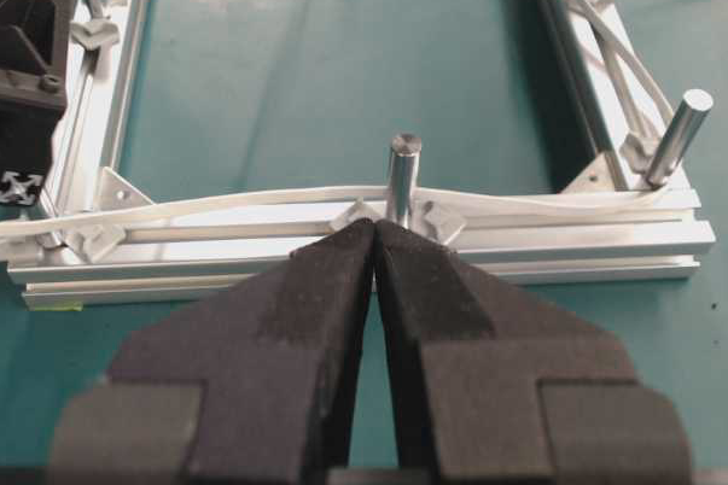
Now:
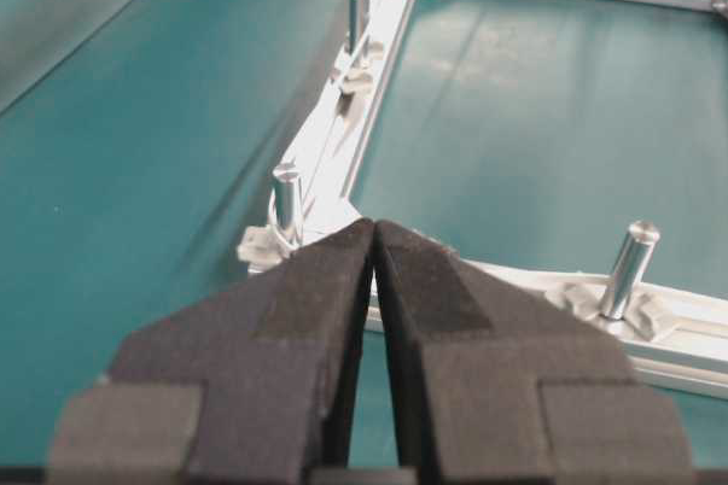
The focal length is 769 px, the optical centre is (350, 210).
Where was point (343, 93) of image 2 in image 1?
[87, 49]
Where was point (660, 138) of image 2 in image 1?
[433, 35]
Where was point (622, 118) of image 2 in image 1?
[392, 22]
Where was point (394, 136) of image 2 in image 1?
[158, 86]
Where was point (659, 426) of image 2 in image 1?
on the gripper
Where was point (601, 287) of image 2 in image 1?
[382, 204]
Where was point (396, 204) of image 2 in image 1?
[171, 159]
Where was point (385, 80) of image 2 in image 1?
[138, 26]
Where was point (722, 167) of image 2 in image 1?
[495, 53]
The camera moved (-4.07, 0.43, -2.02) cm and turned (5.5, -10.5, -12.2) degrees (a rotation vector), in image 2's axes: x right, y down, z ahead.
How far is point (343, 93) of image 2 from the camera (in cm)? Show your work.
Same point in image 1: (87, 49)
Lens distortion: small
Without the rotation = (87, 49) rotated by (-5.5, 10.5, 12.2) degrees = (268, 95)
Parallax in x = 268 - 343 = -75 px
Pixels from centre = 268 - 350 = -82 px
Depth = (focal length · move right - pixels from centre · move ahead) / parallax = (769 · (-4.07) - (-82) · (-2.02)) / (-75) = (-3129.83 - 165.64) / (-75) = -3295.47 / (-75) = 43.9 cm
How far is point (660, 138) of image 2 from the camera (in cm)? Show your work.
Same point in image 1: (433, 35)
Lens distortion: small
Without the rotation = (433, 35) rotated by (-5.5, 10.5, 12.2) degrees = (605, 142)
Parallax in x = 605 - 660 = -55 px
Pixels from centre = 605 - 350 = 255 px
Depth = (focal length · move right - pixels from centre · move ahead) / parallax = (769 · (-4.07) - 255 · (-2.02)) / (-55) = (-3129.83 - (-515.1)) / (-55) = -2614.73 / (-55) = 47.5 cm
